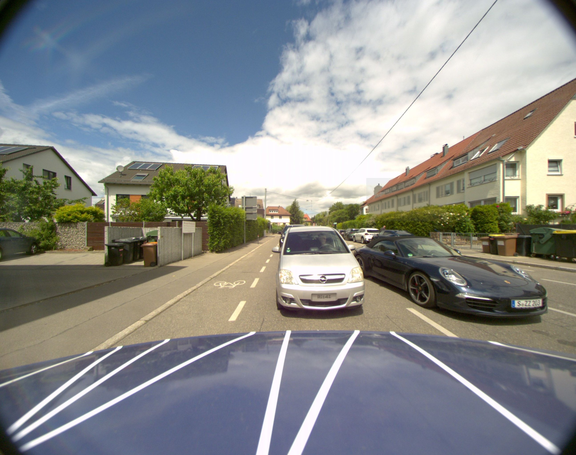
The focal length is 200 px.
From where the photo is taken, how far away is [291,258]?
5.39 meters

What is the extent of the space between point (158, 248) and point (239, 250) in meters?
7.20

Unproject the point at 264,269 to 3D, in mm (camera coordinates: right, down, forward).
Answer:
(-1042, 1658, 8478)

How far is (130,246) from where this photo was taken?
880cm

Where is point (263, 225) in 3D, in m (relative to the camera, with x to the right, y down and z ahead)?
(-4.25, -0.68, 32.79)

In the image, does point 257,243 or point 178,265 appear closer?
point 178,265

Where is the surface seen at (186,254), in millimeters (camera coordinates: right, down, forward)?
(-5250, 1294, 10377)

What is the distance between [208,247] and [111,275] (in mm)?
5386

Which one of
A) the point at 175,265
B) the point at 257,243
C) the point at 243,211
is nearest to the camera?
the point at 175,265

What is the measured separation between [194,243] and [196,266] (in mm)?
2291

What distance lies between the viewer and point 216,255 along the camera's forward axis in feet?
40.9

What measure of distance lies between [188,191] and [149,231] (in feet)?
10.5

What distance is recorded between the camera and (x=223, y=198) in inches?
641

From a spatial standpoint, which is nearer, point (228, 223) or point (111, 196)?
point (228, 223)

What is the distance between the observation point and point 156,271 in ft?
25.9

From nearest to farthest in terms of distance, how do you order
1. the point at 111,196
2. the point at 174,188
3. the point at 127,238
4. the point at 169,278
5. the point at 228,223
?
the point at 169,278 → the point at 127,238 → the point at 174,188 → the point at 228,223 → the point at 111,196

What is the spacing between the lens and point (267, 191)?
38929 mm

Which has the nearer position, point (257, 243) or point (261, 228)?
point (257, 243)

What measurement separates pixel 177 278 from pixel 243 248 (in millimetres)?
9259

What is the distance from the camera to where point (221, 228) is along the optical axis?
498 inches

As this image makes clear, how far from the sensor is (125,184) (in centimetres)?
2252

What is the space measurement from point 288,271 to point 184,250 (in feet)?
27.5

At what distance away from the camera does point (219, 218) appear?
40.3ft
